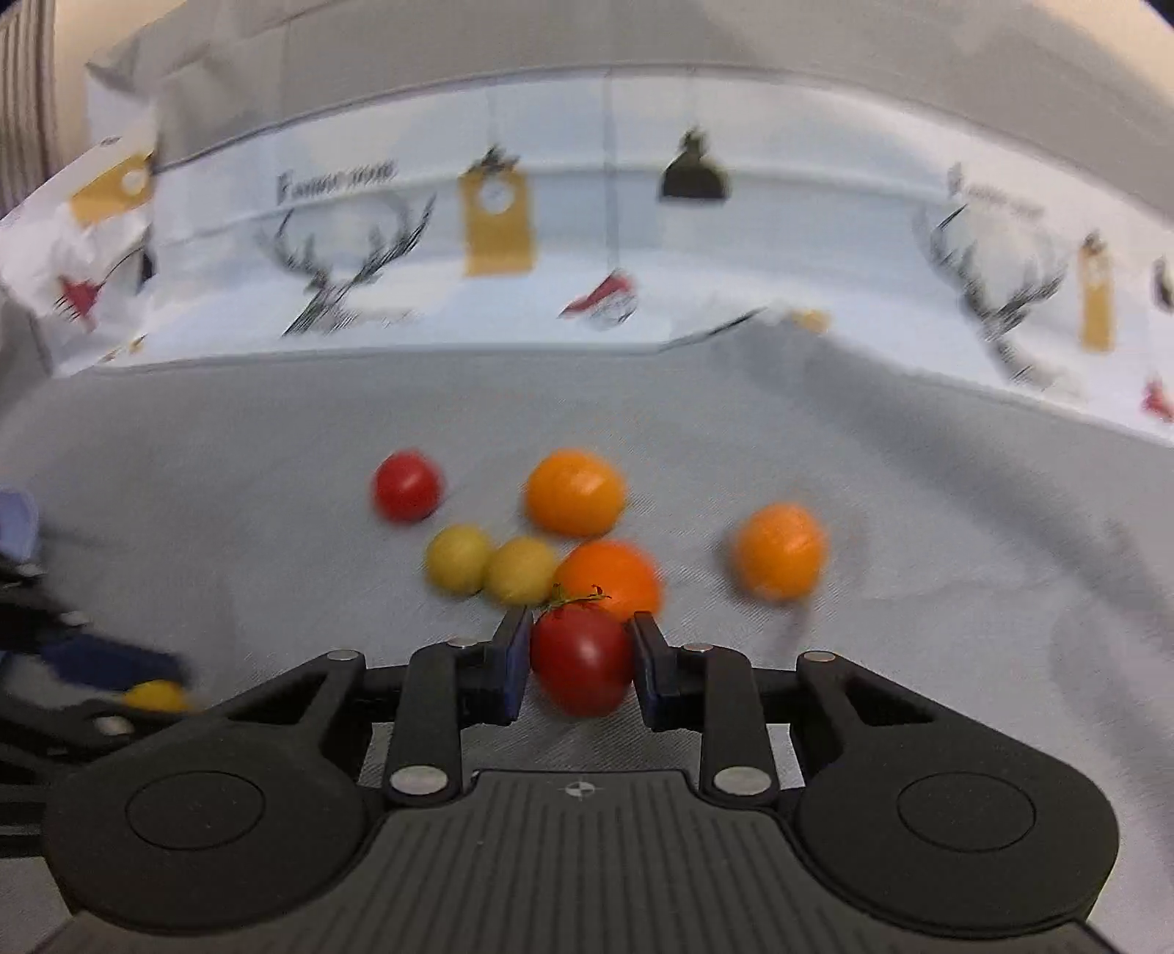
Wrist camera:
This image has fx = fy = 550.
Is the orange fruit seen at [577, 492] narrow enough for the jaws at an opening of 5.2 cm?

Yes.

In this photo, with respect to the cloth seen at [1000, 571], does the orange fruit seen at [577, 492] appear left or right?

Left.

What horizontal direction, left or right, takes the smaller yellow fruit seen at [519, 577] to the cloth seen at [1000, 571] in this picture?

Right.

